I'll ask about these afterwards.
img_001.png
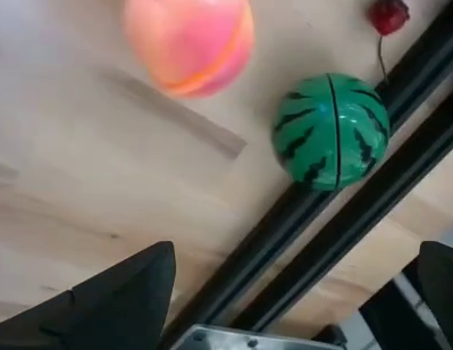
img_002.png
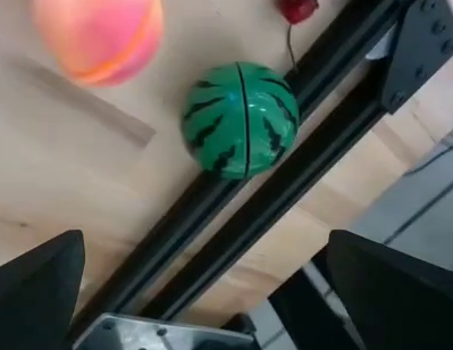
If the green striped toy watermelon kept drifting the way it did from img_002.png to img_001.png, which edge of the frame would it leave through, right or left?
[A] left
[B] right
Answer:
B
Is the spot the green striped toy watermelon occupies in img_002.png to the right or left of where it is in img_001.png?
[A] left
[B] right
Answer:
A
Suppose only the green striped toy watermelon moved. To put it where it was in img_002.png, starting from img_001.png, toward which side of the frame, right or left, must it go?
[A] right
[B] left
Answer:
B
